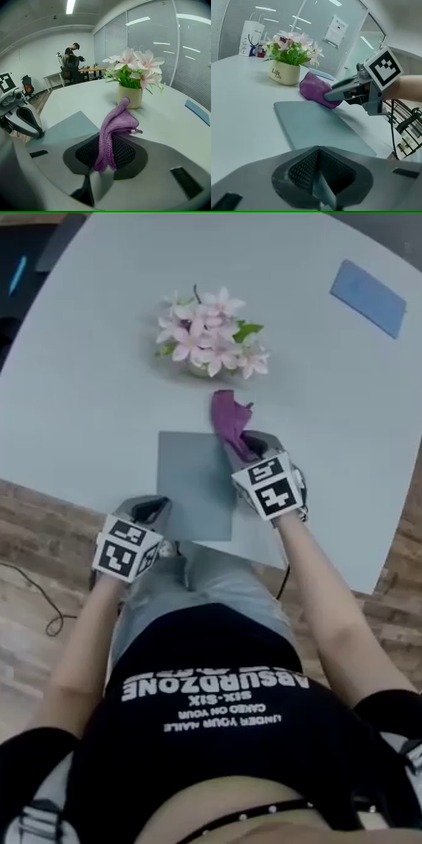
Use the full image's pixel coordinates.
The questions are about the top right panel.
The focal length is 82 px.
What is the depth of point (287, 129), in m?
0.133
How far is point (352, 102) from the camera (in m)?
0.244
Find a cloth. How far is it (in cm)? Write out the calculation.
Position in the image: (316, 89)
Edge pixels: (301, 80), (337, 105)
Apparent size = sqrt((337 - 301)^2 + (105 - 80)^2) = 44 px
Physical size ≈ 13.6 cm
Depth = focal length * physical size / apparent size = 82 * 13.6 / 44 = 25.3 cm
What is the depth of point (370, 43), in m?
1.548
